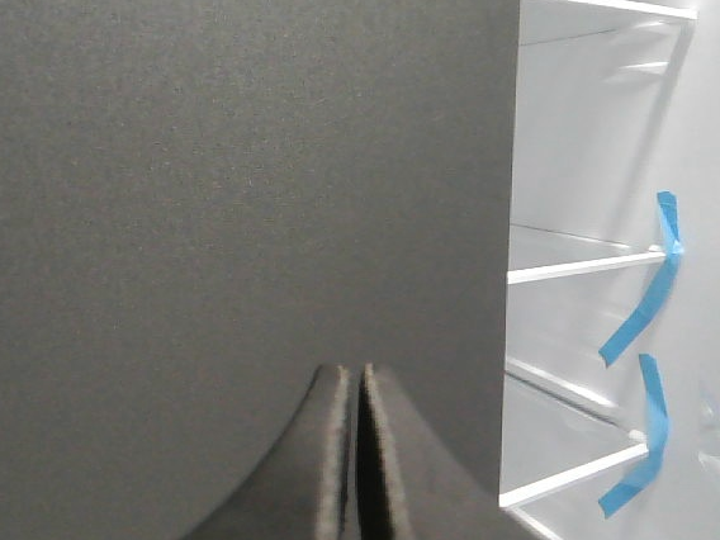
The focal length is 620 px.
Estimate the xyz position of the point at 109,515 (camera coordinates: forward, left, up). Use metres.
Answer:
(0.318, 0.124, -0.121)

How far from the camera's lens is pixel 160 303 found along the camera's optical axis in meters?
0.301

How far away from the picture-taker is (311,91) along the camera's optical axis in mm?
321

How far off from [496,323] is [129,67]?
0.277 metres

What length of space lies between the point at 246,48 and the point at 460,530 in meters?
0.277

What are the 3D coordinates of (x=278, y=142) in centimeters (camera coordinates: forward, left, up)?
(31.6, 4.2, 6.6)

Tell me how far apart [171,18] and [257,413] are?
0.681 ft

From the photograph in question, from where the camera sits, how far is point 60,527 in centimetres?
30.7

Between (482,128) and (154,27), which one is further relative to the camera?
(482,128)

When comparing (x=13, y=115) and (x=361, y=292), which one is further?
(x=361, y=292)

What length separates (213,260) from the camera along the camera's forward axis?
31.0cm

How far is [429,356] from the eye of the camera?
0.401 metres

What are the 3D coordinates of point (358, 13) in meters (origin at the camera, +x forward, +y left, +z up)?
(0.325, 0.001, 0.137)

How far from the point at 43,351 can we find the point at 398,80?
22.6 centimetres

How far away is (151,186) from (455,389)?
0.792ft

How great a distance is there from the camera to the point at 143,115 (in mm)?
280

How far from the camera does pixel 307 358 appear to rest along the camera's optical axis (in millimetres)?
356

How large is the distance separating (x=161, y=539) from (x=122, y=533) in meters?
0.022

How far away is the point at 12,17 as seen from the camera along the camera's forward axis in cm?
24.8

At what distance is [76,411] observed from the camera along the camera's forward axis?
0.294 metres
